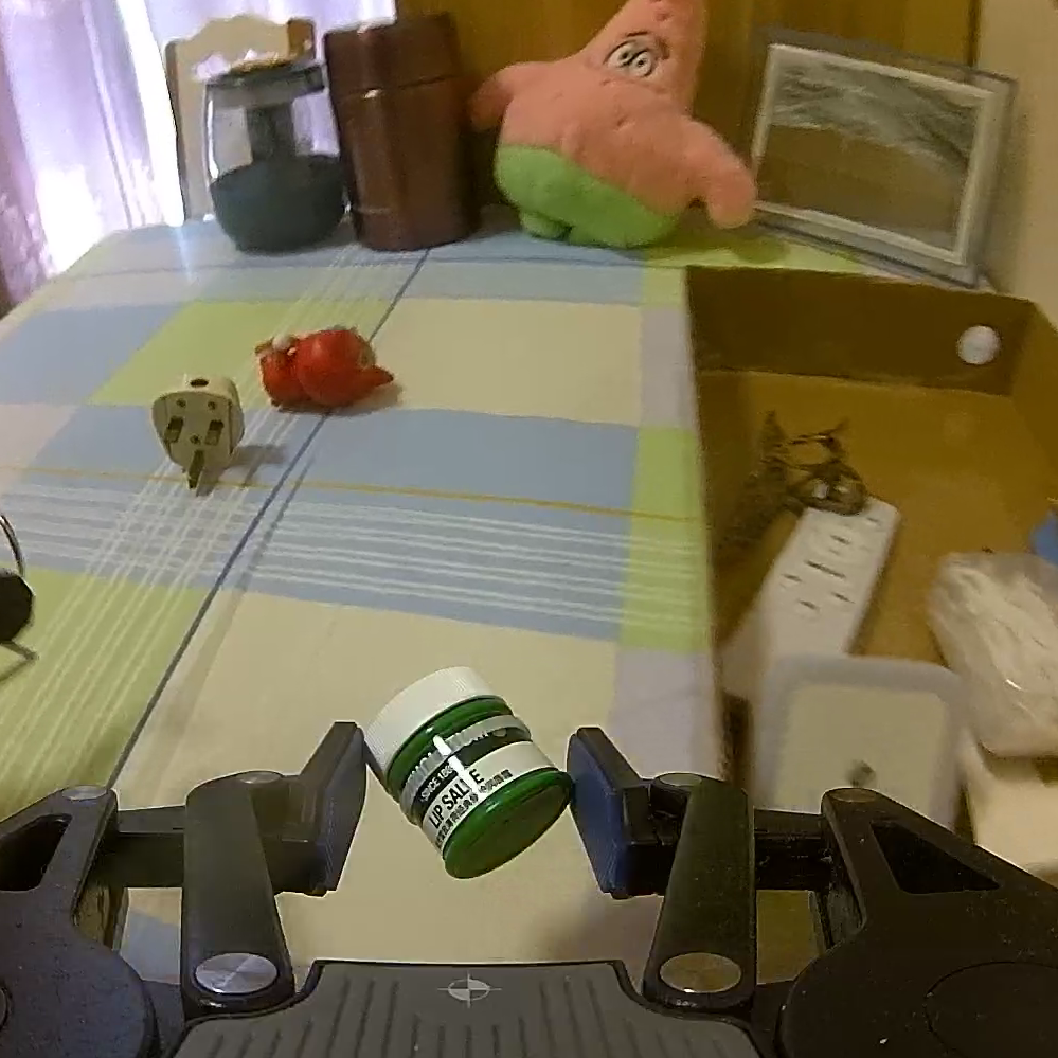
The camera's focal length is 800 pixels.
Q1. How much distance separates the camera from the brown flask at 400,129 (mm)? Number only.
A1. 551

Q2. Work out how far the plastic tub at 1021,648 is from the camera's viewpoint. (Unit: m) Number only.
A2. 0.221

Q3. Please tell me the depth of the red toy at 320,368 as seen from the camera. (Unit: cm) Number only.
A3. 41.3

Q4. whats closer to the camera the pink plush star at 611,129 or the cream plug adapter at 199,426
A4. cream plug adapter

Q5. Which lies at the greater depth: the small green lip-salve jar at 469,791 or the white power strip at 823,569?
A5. white power strip

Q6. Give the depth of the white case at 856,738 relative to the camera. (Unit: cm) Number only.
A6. 19.2

